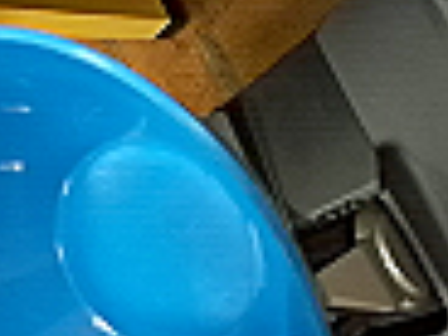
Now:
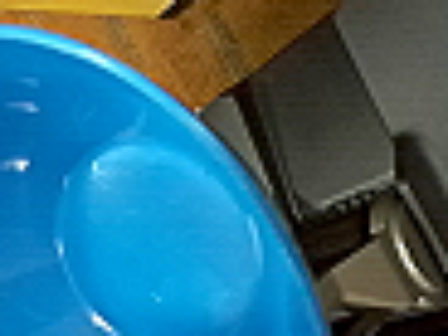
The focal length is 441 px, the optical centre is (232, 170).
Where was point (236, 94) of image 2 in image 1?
[228, 109]
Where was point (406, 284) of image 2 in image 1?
[392, 289]
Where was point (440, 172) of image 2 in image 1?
[420, 180]
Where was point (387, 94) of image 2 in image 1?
[368, 108]
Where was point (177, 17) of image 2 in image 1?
[172, 37]
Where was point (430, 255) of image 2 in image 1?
[413, 260]
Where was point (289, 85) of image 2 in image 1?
[277, 101]
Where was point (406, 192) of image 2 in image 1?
[388, 200]
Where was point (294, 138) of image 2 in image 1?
[284, 152]
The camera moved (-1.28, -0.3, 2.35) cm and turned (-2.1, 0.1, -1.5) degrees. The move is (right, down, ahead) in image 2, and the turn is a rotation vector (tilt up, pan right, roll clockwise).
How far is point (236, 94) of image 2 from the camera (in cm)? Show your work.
In image 1: (228, 109)
Lens distortion: small
Without the rotation = (228, 109) rotated by (2.1, -0.1, 1.5) degrees = (229, 92)
Shift in x = 229 − 236 = -7 px, too small to triangulate
Depth by eye ≈ 67.7 cm
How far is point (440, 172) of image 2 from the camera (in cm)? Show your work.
In image 1: (420, 180)
Lens distortion: small
Without the rotation = (420, 180) rotated by (2.1, -0.1, 1.5) degrees = (419, 169)
Shift in x = 419 − 440 = -21 px
Pixels from centre = 419 − 232 = 187 px
Depth = (focal length × move right − pixels from centre × move ahead) ÷ shift = (441 × (-1.28) − 187 × 2.35) ÷ (-21) = (-564.48 − 439.45) ÷ (-21) = -1003.93 ÷ (-21) = 47.8 cm
